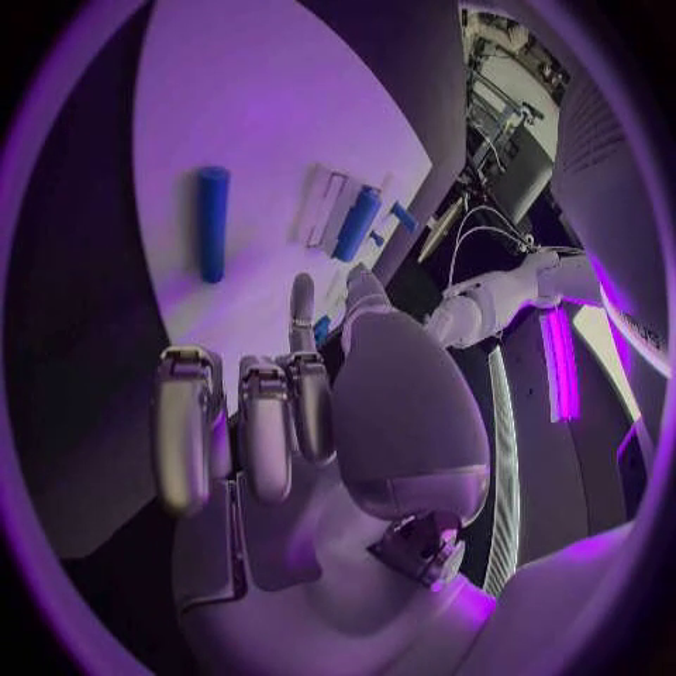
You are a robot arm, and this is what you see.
Q: If I'm looking through this camera, how far away is the spot at pixel (345, 247)? Report lengths in metres. Digits only.
A: 0.170
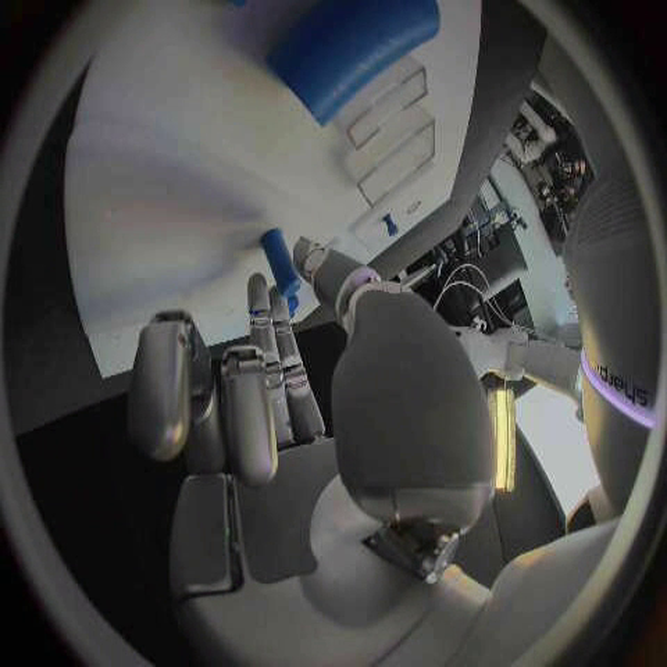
Q: If I'm looking through this camera, how far away is the spot at pixel (173, 284)? Report lengths in metres. Digits only.
A: 0.111
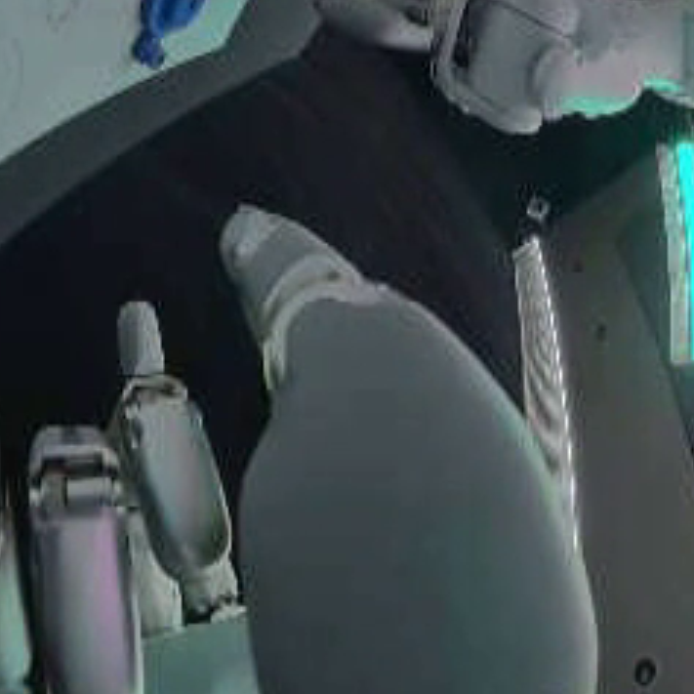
Q: If I'm looking through this camera, how far away is the spot at pixel (147, 54)? Report lengths in metres. Digits only.
A: 0.232
